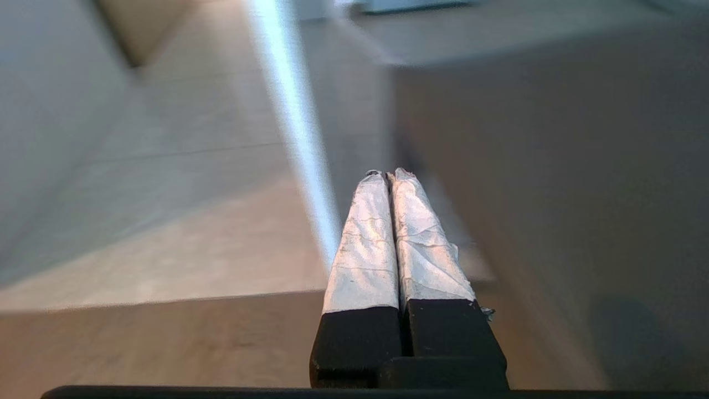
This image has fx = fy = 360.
Estimate how far the surface at column 60, row 90 lies from the surface at column 199, row 254 in the physical scene. Give it in m. Roughly is fine.
0.89 meters
Estimate the distance that separates the surface at column 229, row 336 and the surface at column 24, row 218. Give it in m. Roughly is fine.
0.85 meters
Could you estimate how far the surface at column 374, row 295 is from the camera in m? Roughly is fine.
0.08 meters
What's the camera depth reading for the surface at column 229, row 336 in m? Roughly is fine.
0.82 meters
Work out how far the surface at column 160, row 95 is from the camera's viewpoint. Give it in m. Roughly is fine.
1.65 meters
Which is at a greater distance from the camera, the surface at column 60, row 90 or the surface at column 166, row 302?
the surface at column 60, row 90
Tell me how far into the scene the surface at column 24, row 218 sits, measured from the camera. Give it in m. Roughly is fine.
1.12 meters
distance from camera to the surface at column 199, row 254 in m? Roughly is fine.
0.99 meters
